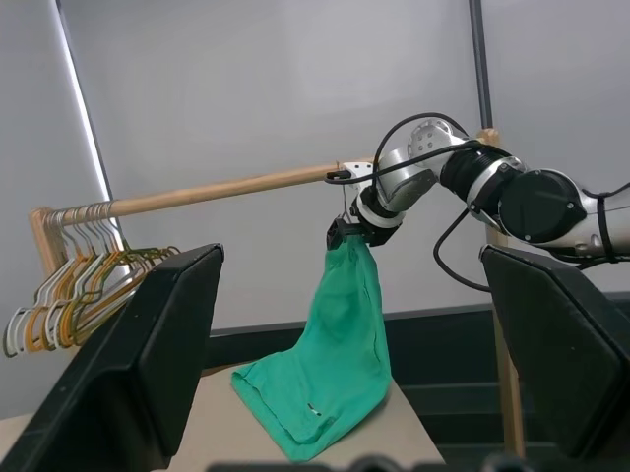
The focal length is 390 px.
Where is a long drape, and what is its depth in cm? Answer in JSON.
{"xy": [340, 345], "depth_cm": 60.0}
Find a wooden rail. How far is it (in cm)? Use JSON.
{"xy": [237, 184], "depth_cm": 66.4}
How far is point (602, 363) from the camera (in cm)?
6.2
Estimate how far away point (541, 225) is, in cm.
32.8
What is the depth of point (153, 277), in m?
0.08
